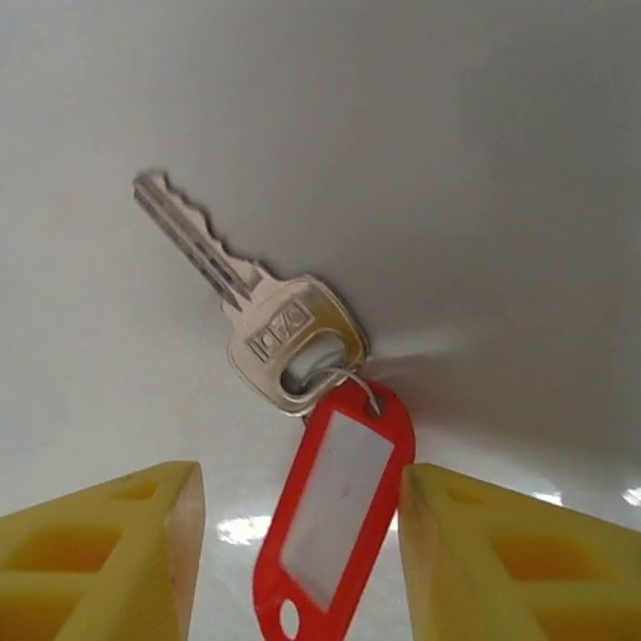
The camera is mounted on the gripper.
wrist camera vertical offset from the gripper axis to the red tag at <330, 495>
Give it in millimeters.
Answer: down: 7
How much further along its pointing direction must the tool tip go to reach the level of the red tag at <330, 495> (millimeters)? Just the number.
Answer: 6
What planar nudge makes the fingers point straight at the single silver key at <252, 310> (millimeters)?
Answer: left: 9; up: 17
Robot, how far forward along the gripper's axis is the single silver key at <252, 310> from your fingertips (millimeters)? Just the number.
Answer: 27
